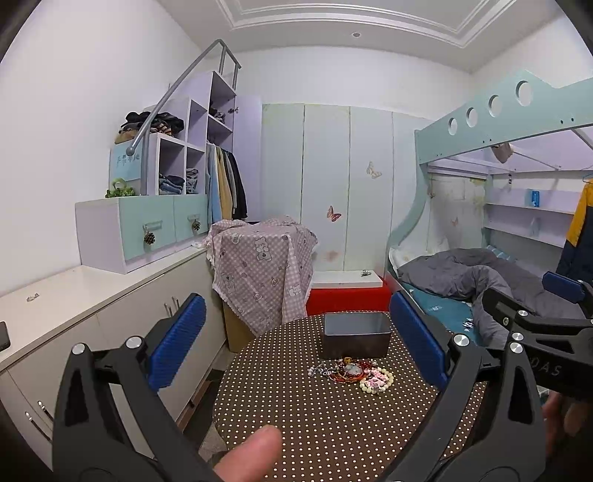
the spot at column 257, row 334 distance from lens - 1.25 m
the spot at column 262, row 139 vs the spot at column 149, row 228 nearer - The spot at column 149, row 228
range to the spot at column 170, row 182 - 0.98 m
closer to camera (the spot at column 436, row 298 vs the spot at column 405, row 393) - The spot at column 405, row 393
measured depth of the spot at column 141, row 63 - 0.93 m
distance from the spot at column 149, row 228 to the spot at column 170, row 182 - 0.27 m
